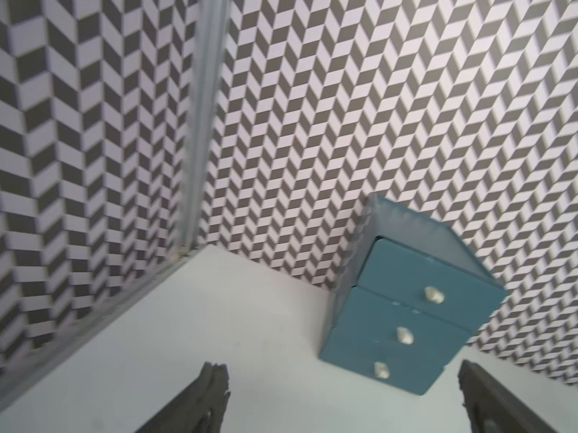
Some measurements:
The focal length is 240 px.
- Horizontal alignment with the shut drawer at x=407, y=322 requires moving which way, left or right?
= right
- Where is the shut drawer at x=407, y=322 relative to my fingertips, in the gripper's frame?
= Right by 11.5 cm, down by 17.8 cm, forward by 18.7 cm
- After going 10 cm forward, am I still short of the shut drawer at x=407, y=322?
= Yes
